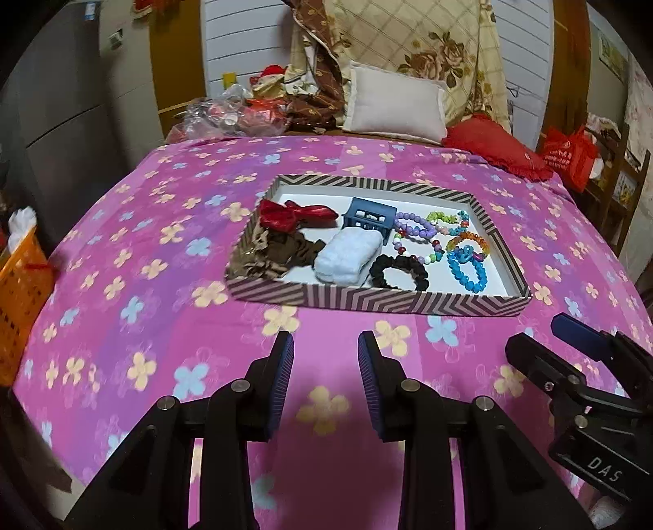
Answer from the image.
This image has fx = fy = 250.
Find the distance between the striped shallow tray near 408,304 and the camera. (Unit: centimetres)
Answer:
Roughly 22.8 centimetres.
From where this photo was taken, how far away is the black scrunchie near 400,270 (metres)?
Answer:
About 0.283 metres.
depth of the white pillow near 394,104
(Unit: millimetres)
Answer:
Approximately 775 millimetres.
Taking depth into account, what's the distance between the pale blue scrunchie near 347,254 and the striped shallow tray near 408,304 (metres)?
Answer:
Around 0.077 metres, point to point.
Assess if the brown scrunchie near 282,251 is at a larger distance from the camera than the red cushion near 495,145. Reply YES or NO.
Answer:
NO
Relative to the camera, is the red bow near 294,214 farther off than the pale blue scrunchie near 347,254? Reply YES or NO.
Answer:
YES
